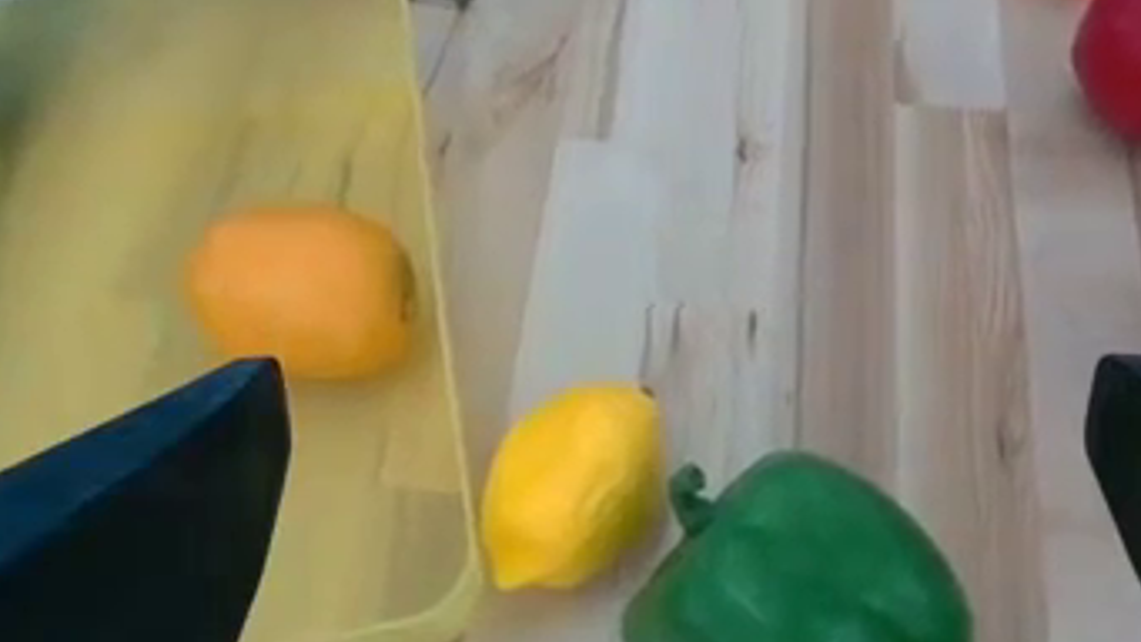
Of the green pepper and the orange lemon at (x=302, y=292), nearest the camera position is the green pepper.
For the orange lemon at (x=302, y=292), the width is 2.9 inches.
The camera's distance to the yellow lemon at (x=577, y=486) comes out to 12.3 inches.
